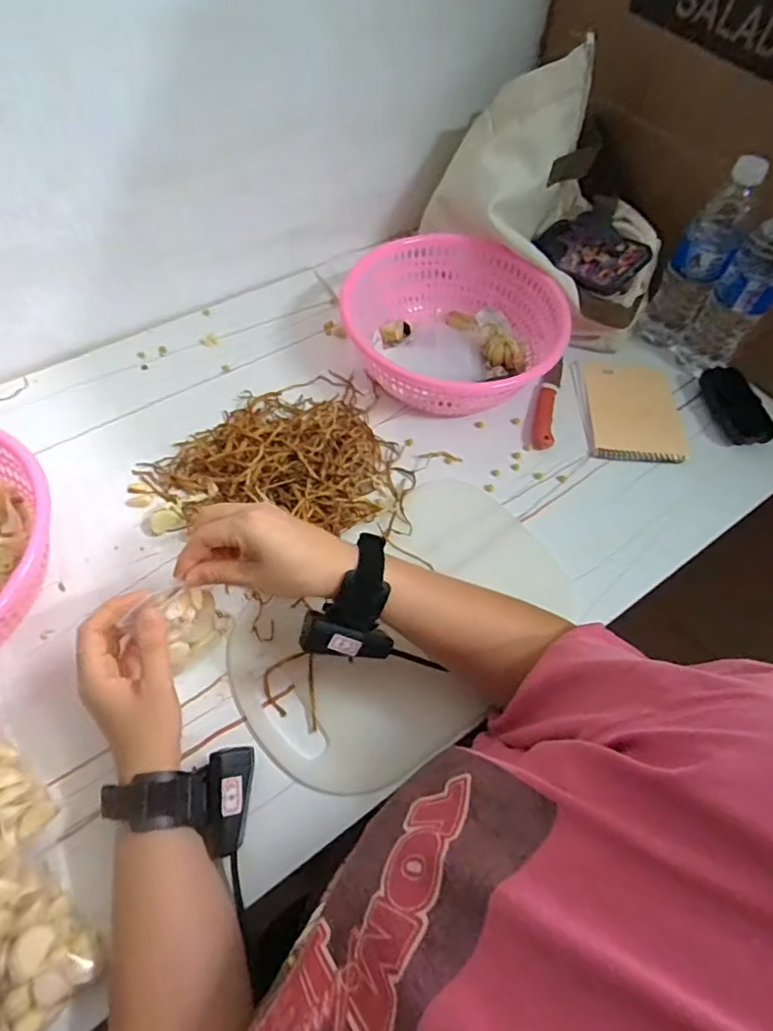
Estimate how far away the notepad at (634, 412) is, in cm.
66.5
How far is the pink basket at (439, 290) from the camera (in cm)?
64.8
